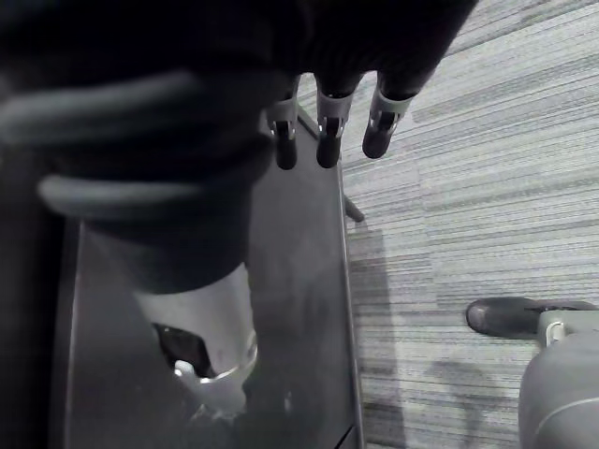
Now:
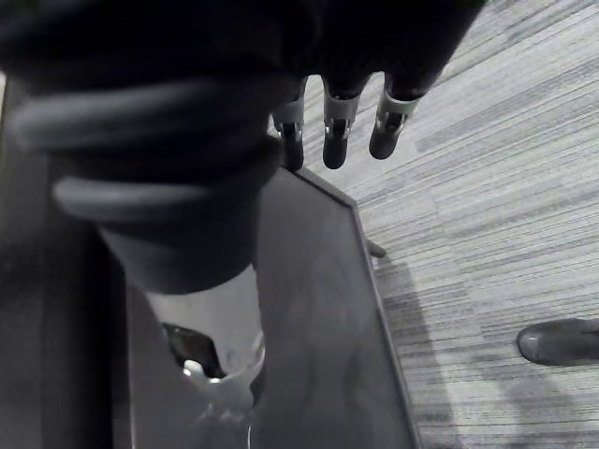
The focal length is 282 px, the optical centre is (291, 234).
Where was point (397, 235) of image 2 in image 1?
[378, 202]
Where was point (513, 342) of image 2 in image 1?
[462, 312]
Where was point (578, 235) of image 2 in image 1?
[543, 222]
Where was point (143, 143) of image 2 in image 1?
on the gripper
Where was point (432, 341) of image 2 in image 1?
[391, 304]
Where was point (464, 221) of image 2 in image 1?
[442, 196]
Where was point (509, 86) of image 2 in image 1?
[512, 68]
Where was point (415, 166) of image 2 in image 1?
[407, 137]
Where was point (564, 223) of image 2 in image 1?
[533, 209]
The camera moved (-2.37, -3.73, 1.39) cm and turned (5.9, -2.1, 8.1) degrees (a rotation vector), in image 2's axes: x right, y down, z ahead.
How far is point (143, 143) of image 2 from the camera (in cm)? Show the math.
Match in image 1: it moves with the camera, so can't triangulate
Depth by eye ≈ 4.6 cm
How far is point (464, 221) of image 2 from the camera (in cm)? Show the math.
Match in image 1: (442, 196)
Lens distortion: small
With the camera's turn undone = (442, 196) rotated by (-5.9, 2.1, -8.1) degrees = (449, 203)
Parallax in y = 203 - 221 = -18 px
Pixels from centre = 203 - 234 = -31 px
Depth = (focal length · move down - pixels from centre · move ahead) / parallax = (282 · (-3.73) - (-31) · 1.39) / (-18) = (-1051.86 - (-43.09)) / (-18) = -1008.77 / (-18) = 56.0 cm
